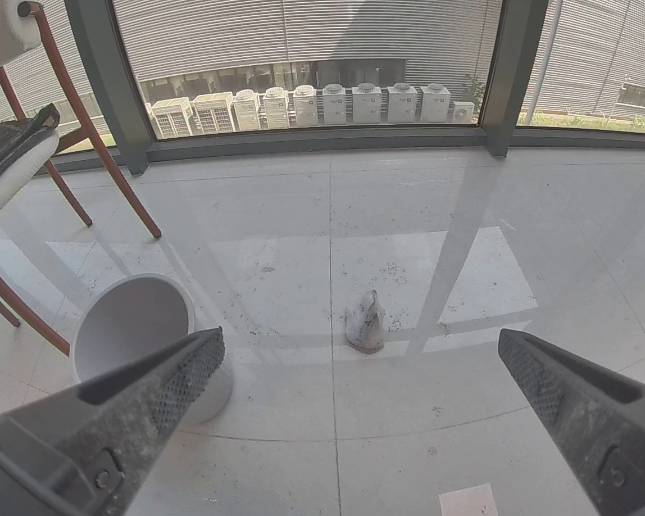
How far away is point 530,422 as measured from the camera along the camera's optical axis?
470 millimetres

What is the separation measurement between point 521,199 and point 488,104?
435 millimetres

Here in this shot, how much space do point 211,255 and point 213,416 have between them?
16.52 inches

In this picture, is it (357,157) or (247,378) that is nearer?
(247,378)

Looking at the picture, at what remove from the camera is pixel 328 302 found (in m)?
0.701

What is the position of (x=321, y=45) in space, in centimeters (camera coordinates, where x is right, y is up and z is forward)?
(-2.3, 71.8, 82.8)

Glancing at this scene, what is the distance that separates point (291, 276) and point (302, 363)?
223mm

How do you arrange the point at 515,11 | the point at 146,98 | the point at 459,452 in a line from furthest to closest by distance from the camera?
the point at 146,98 > the point at 515,11 > the point at 459,452

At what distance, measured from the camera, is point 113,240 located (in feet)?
2.857

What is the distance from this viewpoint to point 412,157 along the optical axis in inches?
39.52

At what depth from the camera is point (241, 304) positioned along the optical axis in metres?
0.716

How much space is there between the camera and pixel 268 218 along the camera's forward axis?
2.882 ft

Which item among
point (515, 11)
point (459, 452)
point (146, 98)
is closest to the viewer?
point (459, 452)

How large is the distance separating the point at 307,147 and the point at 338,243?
0.469 metres

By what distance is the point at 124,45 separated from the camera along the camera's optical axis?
801mm

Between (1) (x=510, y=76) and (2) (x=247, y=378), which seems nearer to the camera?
(2) (x=247, y=378)

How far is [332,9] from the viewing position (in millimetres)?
728

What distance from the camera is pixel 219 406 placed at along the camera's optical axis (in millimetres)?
561

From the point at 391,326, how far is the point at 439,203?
43.4 centimetres

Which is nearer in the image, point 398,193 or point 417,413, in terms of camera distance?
point 417,413

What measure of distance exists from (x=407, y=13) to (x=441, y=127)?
18.74 inches

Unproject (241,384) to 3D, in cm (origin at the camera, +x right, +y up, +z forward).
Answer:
(-17.1, -26.9, 60.5)

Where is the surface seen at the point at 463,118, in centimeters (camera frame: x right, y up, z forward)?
(58.4, 56.4, 101.6)
